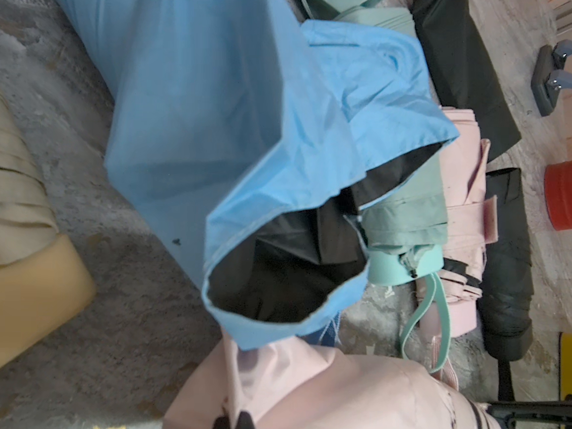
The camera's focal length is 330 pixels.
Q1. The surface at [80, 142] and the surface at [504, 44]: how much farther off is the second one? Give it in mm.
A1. 360mm

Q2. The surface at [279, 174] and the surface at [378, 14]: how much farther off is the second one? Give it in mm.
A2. 123mm

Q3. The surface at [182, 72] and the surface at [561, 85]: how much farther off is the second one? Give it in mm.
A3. 427mm

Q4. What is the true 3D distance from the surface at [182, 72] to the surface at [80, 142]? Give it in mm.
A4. 62mm

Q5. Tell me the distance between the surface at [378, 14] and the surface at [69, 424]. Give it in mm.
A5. 238mm

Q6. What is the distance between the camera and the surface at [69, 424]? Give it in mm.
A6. 106mm

